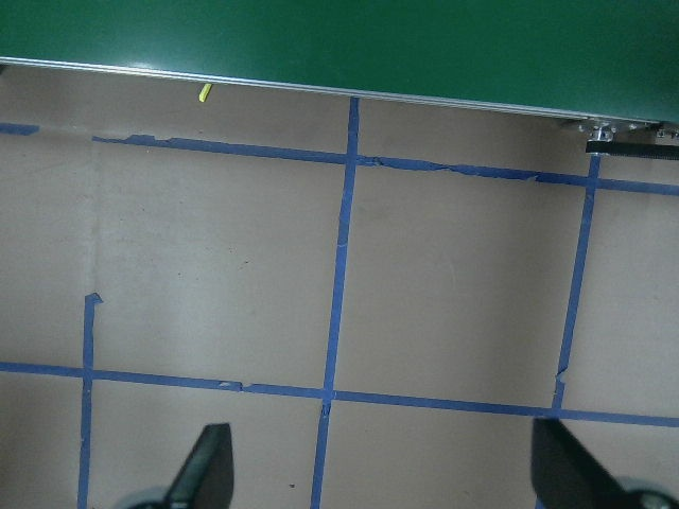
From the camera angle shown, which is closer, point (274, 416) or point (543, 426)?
point (543, 426)

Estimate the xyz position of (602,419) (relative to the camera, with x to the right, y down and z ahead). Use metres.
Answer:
(0.273, 0.175, 0.517)

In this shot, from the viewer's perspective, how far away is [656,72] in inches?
15.98

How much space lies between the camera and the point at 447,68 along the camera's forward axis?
404mm

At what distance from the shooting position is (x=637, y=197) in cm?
48.8

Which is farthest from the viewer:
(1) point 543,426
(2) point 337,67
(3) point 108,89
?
(3) point 108,89

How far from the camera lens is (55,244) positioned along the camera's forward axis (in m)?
0.489

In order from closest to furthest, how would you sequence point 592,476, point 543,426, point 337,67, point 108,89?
point 592,476 → point 543,426 → point 337,67 → point 108,89

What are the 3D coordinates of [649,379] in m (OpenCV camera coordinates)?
(0.320, 0.131, 0.512)

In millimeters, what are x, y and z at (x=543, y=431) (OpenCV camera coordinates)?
(56, 50, 137)

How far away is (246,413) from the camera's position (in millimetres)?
513

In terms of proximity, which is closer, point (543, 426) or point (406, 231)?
point (543, 426)

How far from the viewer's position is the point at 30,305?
1.629ft

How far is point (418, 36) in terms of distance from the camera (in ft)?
1.321

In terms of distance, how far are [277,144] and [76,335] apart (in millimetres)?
283

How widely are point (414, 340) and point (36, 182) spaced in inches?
16.04

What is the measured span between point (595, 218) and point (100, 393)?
0.536m

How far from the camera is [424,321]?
0.502 m

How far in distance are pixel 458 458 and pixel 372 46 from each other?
0.418 m

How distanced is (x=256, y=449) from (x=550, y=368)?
1.046 ft

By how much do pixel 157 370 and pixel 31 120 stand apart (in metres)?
0.275

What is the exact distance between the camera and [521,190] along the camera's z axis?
0.486 m

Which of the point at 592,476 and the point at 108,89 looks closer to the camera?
the point at 592,476
